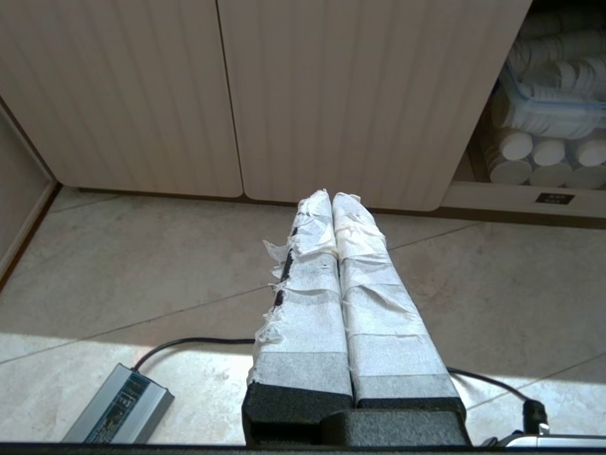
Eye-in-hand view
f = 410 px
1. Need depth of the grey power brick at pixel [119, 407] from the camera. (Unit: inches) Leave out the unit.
25.2
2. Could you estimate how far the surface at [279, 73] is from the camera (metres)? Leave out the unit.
0.657
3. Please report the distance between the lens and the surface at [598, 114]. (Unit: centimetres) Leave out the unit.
72.3
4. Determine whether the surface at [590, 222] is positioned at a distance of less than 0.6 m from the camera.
No
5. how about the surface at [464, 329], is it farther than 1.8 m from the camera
No
